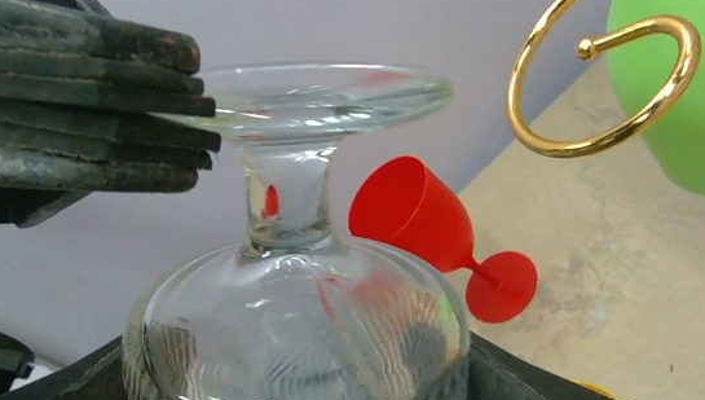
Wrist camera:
depth of point (x=183, y=62): 60 millimetres
depth of point (x=239, y=222): 631 millimetres
depth of point (x=512, y=236): 569 millimetres
depth of point (x=95, y=335): 653 millimetres
depth of point (x=662, y=149): 263 millimetres
depth of point (x=466, y=175): 679 millimetres
